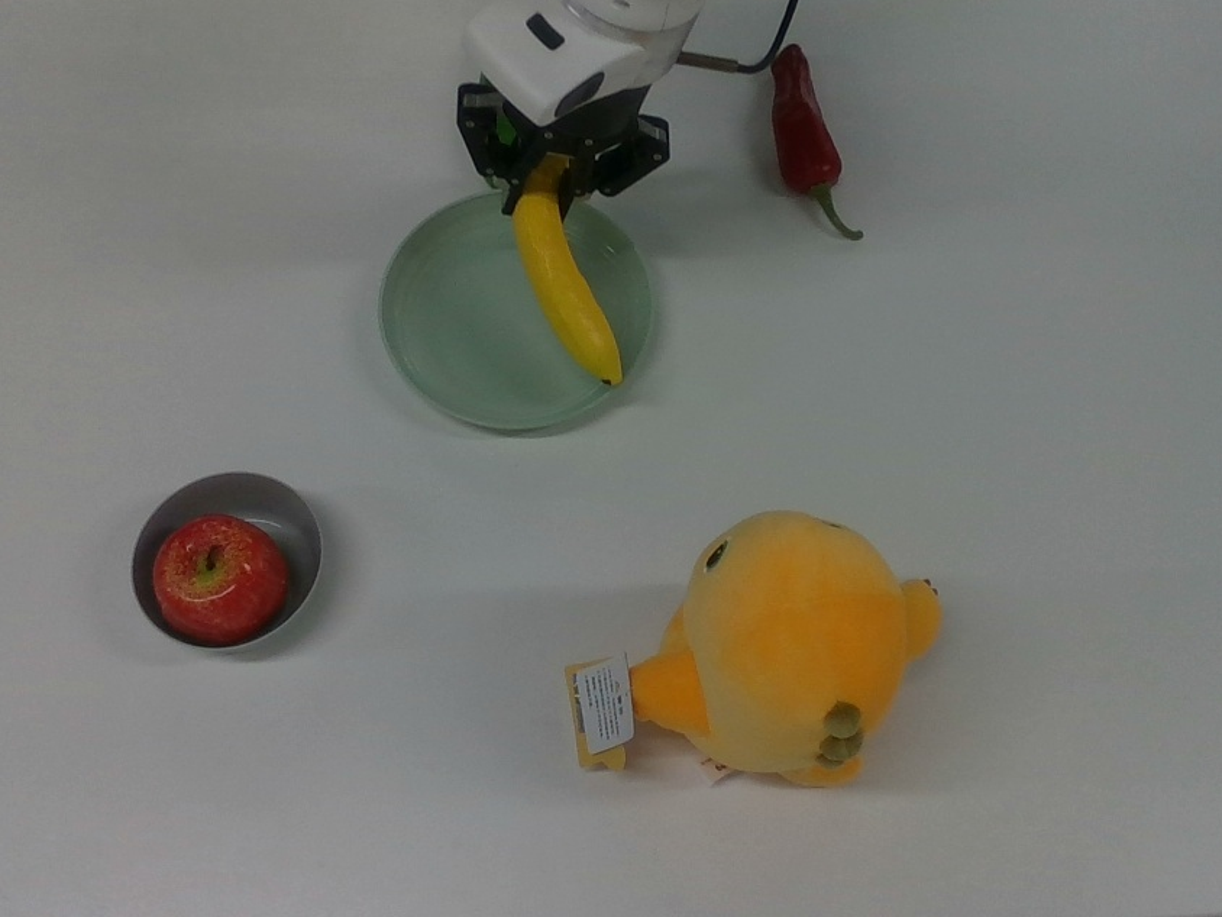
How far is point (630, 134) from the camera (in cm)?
79.1
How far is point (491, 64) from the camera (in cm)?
66.4
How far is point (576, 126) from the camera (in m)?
0.742
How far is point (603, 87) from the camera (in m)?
0.688
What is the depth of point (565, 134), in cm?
79.0
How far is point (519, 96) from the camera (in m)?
0.663
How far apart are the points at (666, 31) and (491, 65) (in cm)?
9.2
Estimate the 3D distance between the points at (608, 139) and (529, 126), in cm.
5.0
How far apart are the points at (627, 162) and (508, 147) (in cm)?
7.7
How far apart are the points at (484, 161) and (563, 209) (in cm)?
7.3
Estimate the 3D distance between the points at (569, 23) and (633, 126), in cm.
13.0
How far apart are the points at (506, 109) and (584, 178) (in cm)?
8.0
